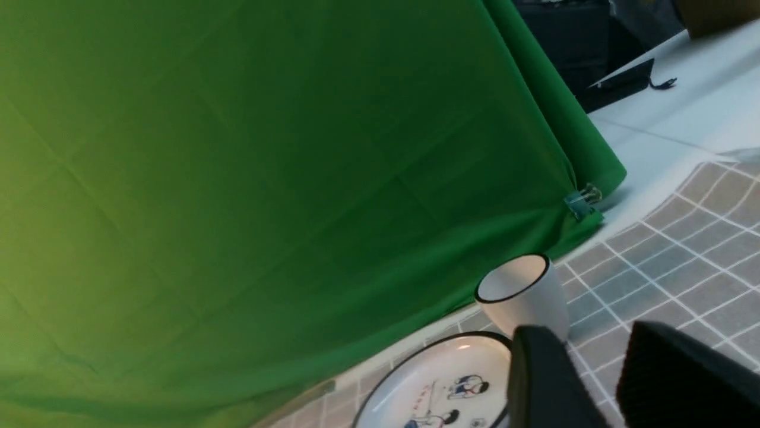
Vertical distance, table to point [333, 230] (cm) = 17.0
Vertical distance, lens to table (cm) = 29.5
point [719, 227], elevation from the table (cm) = 0.0
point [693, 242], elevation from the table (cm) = 0.0
